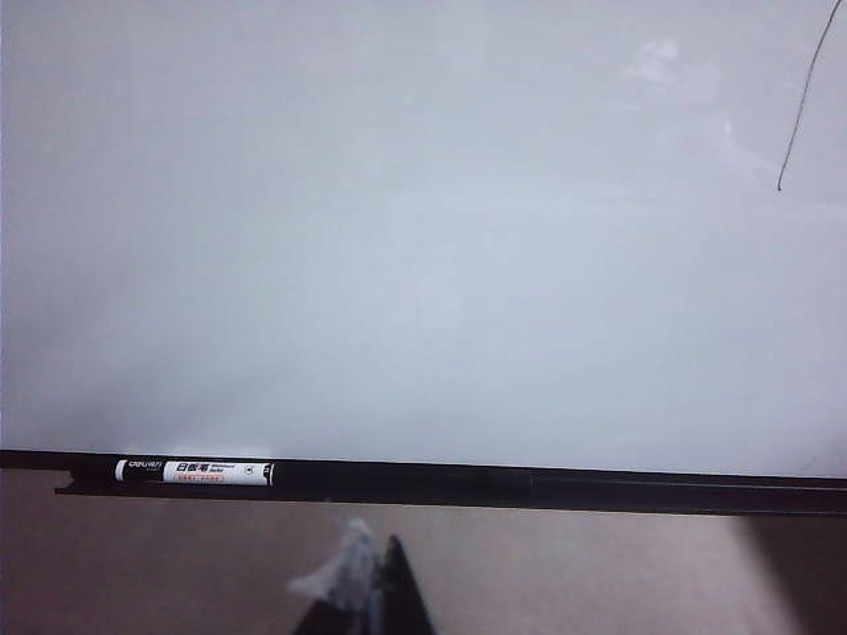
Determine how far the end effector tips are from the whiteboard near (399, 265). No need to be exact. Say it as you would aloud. Twelve inches
